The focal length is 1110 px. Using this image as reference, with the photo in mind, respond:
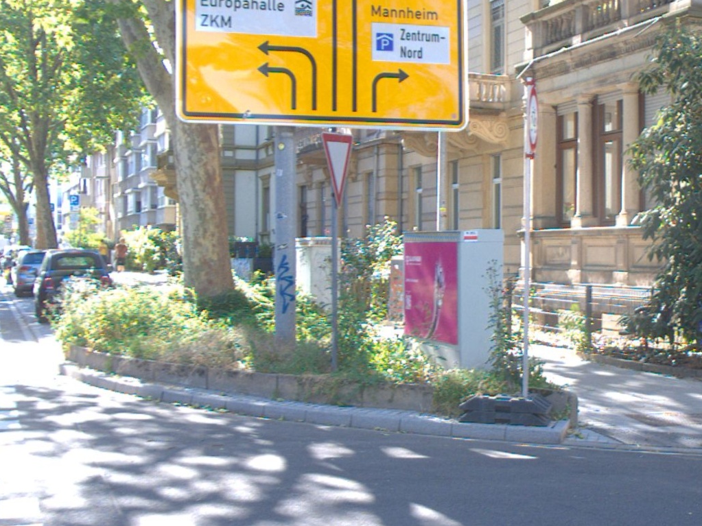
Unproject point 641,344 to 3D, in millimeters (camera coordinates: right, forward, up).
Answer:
(4254, 15969, -1144)

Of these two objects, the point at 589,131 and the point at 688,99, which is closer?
the point at 688,99

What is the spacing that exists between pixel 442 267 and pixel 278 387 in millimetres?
2264

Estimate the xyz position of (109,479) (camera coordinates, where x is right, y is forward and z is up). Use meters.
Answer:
(-1.62, 7.69, -1.39)

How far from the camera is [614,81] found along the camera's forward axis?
17.5 m

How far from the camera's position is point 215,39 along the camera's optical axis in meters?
12.7

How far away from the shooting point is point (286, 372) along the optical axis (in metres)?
11.7

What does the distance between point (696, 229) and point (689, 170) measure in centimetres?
70

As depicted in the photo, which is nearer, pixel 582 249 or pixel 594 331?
pixel 594 331

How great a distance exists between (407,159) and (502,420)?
24.3 m

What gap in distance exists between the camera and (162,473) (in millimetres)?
7899

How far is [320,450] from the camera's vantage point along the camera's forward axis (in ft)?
29.5

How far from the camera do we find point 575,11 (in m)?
18.8

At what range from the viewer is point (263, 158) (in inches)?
1928

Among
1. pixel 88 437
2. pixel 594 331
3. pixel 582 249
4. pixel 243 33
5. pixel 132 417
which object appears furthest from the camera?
pixel 582 249

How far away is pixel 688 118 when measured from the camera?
43.3 feet

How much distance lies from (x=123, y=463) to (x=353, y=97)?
590cm

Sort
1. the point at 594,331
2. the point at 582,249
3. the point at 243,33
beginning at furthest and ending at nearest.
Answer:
the point at 582,249, the point at 594,331, the point at 243,33

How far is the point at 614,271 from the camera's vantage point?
17444mm

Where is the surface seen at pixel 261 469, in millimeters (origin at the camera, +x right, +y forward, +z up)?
(-640, 8047, -1410)

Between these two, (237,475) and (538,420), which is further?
(538,420)

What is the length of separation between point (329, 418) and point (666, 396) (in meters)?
3.84

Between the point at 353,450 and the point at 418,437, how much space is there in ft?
3.23
